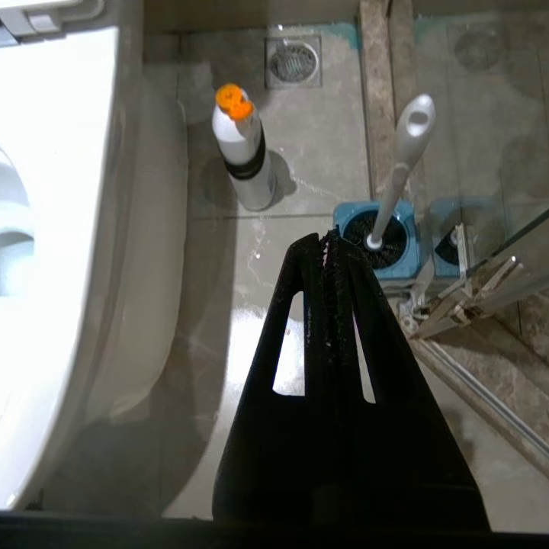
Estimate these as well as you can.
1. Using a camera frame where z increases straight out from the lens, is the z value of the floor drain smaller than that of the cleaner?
no
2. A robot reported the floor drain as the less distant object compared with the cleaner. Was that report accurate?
no
